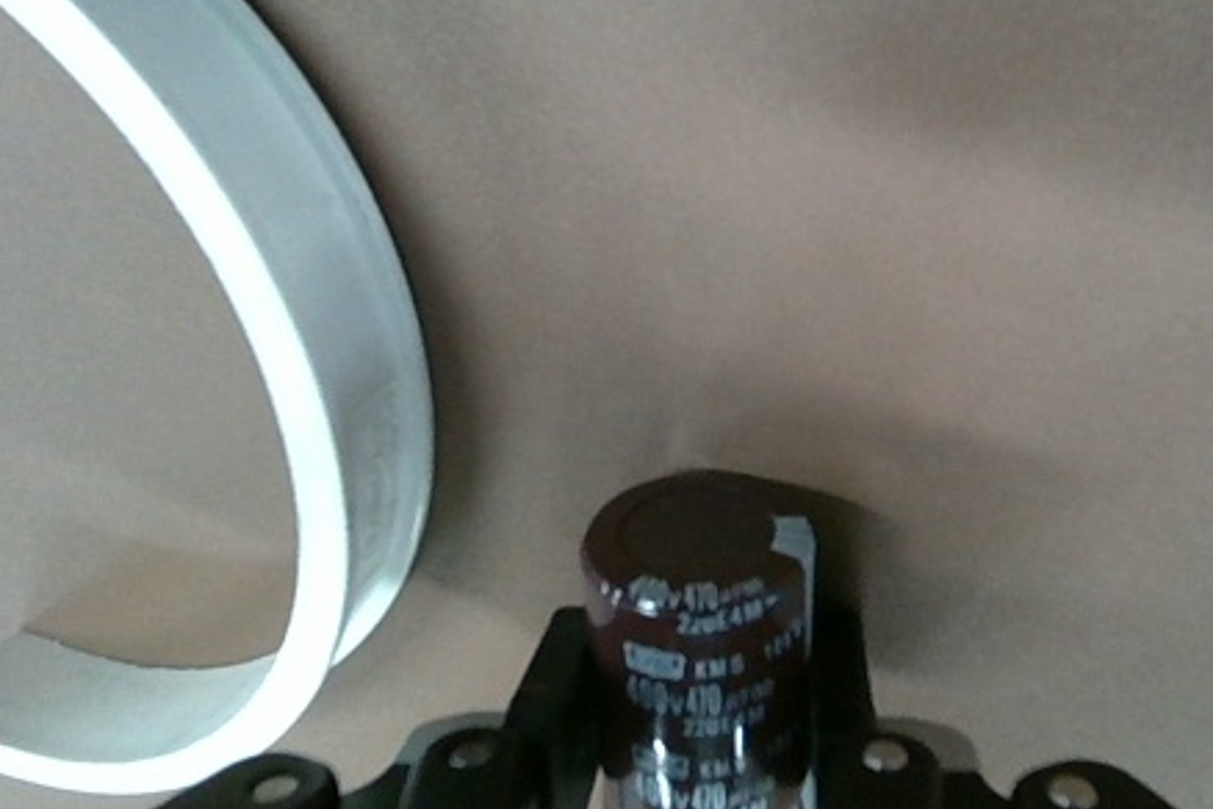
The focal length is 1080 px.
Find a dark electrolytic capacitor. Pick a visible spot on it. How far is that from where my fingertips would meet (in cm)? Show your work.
Where the fingertips would meet: at (703, 708), depth: about 16.4 cm
Dark electrolytic capacitor: at (696, 566), depth: about 13.3 cm
Forward = object depth - fingertip depth = 13.3 - 16.4 = -3.1 cm
Right of the fingertips: about 0.1 cm
Down from the fingertips: about -2.9 cm
Total distance = sqrt(forward^2 + right^2 + down^2) = sqrt((-3.1)^2 + 0.1^2 + (-2.9)^2) = 4.2 cm
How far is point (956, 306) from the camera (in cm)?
13.3
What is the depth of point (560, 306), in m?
0.147
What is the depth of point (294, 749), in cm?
20.4
